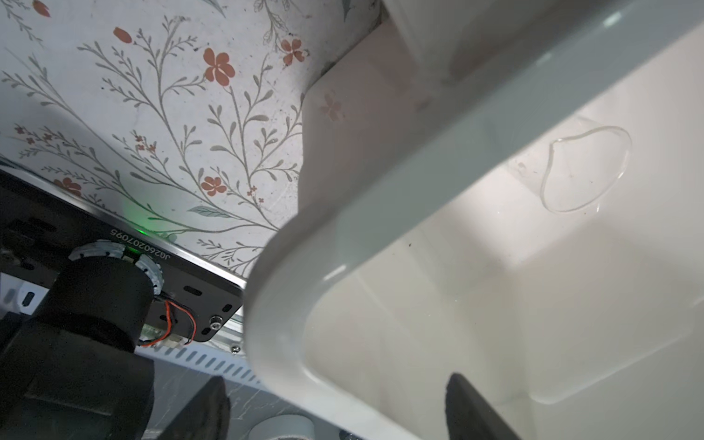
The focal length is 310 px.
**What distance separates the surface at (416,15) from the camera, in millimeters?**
It's roughly 72 millimeters from the lens.

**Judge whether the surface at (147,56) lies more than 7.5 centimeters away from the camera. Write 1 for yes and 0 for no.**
1

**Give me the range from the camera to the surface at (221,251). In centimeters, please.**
Depth: 25.9 centimeters.

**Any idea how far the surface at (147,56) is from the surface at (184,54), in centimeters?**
Looks like 2.0 centimeters.

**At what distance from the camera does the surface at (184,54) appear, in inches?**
7.1 inches.

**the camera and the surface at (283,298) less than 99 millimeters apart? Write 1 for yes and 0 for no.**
1

